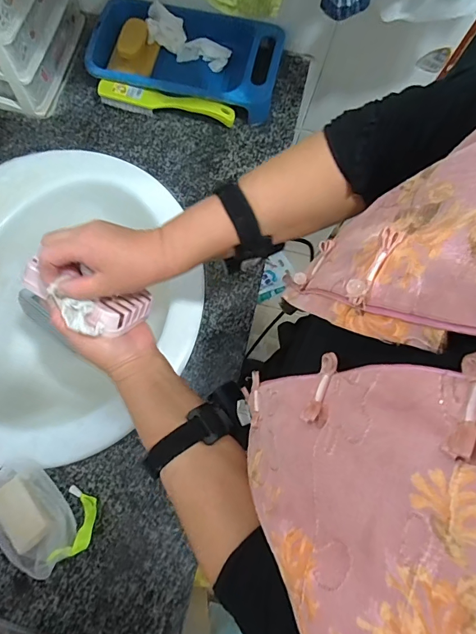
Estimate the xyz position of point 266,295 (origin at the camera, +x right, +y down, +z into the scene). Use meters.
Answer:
(0.092, -0.077, 1.396)

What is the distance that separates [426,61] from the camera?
72.5 centimetres

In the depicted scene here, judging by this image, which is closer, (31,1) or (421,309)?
(421,309)

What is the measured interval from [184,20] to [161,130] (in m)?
0.215

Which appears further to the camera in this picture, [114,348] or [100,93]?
[100,93]

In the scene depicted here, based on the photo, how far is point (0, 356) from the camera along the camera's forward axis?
0.588 meters

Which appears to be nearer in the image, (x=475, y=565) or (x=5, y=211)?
(x=475, y=565)

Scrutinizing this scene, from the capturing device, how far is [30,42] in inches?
22.95

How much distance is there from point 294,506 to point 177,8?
2.686 feet

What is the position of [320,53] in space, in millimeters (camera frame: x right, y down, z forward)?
(147, -484, 743)

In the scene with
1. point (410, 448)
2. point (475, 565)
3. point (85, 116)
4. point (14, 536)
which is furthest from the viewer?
point (85, 116)

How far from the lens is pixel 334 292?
0.262 metres

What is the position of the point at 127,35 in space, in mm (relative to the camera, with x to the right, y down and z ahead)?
(-193, -487, 665)

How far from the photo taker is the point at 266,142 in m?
0.687

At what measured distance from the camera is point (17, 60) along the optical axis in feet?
1.870

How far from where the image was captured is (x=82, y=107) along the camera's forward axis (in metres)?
0.676

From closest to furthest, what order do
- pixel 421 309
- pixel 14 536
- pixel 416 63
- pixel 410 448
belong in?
pixel 410 448
pixel 421 309
pixel 14 536
pixel 416 63

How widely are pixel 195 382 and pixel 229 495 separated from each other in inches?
9.74

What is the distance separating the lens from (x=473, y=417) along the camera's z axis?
0.526 feet

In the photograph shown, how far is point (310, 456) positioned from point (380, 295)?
0.096 meters

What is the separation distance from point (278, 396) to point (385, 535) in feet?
0.380

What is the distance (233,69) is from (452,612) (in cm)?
80.6

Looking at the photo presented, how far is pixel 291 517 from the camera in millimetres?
225
